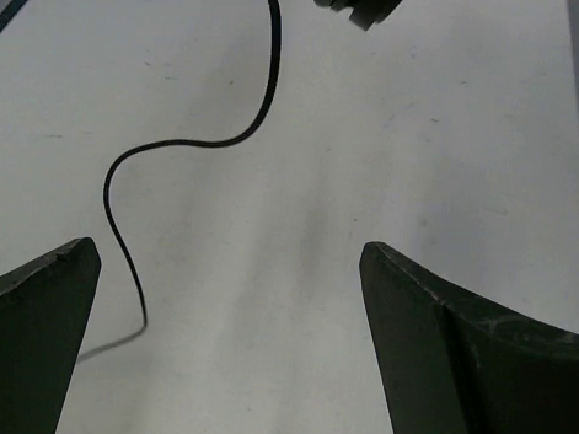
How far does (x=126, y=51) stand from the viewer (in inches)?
21.10

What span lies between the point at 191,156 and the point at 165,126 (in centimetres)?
5.3

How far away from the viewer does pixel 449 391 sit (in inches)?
3.52

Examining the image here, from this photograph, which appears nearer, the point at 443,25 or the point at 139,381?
the point at 139,381

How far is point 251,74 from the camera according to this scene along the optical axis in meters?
0.48

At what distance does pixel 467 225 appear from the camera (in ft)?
1.17

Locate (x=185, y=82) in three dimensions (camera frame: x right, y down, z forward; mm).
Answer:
(-108, -139, 487)

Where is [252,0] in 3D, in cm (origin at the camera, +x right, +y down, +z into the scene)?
(-4.3, -25.3, 55.1)

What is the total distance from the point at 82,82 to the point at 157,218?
0.744 feet

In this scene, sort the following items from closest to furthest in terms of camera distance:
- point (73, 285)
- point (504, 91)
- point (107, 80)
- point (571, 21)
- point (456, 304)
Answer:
point (456, 304)
point (73, 285)
point (504, 91)
point (571, 21)
point (107, 80)

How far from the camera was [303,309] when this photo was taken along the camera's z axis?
338mm

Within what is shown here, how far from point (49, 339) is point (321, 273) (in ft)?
0.82

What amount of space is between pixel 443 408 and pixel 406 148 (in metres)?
0.33

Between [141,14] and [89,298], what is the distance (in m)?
0.53

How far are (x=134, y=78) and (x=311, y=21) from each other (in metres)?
0.20

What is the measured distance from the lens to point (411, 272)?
0.380ft

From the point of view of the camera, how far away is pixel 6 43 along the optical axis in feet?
1.92

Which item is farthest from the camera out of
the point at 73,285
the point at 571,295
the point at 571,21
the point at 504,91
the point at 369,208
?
the point at 571,21

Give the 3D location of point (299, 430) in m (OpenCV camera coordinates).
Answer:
(0.005, 0.128, 0.296)

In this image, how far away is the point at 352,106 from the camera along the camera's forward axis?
434 mm

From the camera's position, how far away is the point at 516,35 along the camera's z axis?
454 mm

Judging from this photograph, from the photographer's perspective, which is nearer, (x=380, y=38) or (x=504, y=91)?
(x=504, y=91)

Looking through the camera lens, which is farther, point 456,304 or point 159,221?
point 159,221
